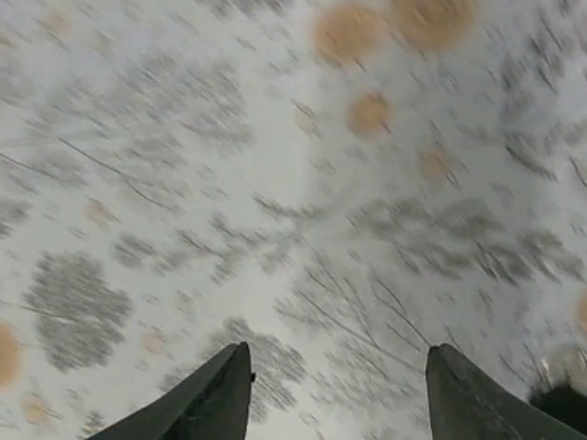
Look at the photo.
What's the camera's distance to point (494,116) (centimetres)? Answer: 28.6 centimetres
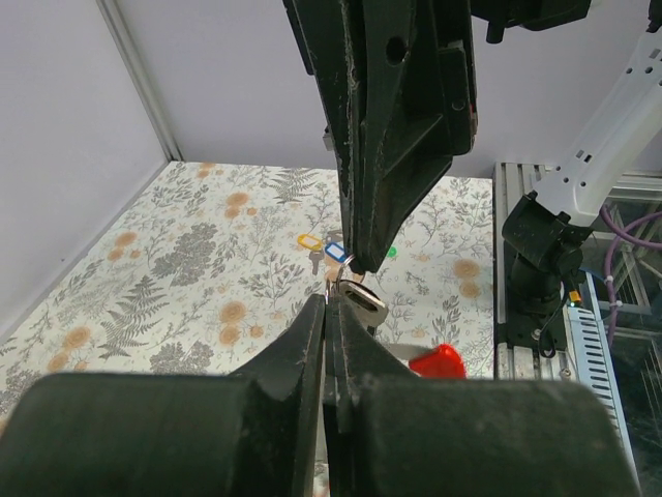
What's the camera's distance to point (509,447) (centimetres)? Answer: 3.0 centimetres
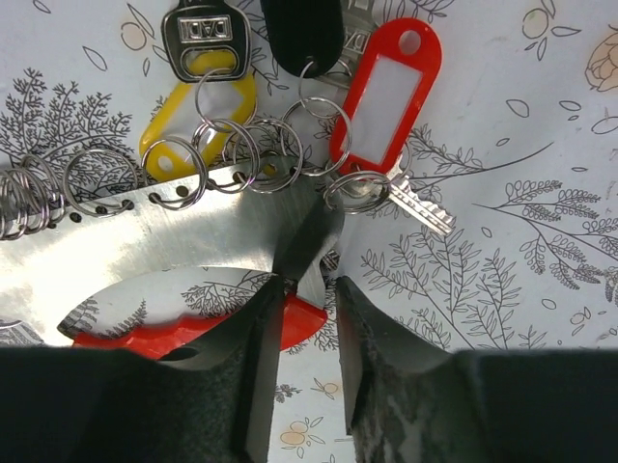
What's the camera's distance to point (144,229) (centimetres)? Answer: 14.0 centimetres
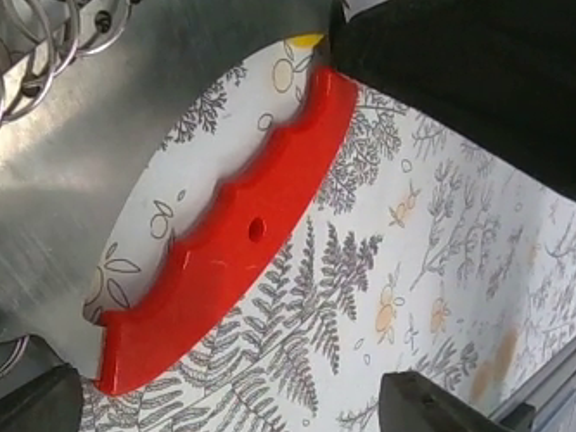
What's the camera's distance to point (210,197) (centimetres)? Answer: 17.4 centimetres
